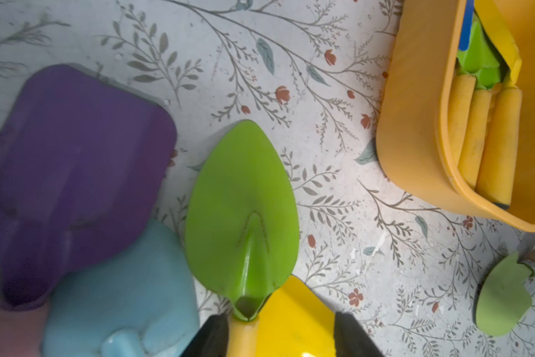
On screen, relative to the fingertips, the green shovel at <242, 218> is higher.
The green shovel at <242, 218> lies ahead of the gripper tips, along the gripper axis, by 2.0 in.
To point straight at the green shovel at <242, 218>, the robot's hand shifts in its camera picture up.
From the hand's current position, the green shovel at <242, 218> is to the left.
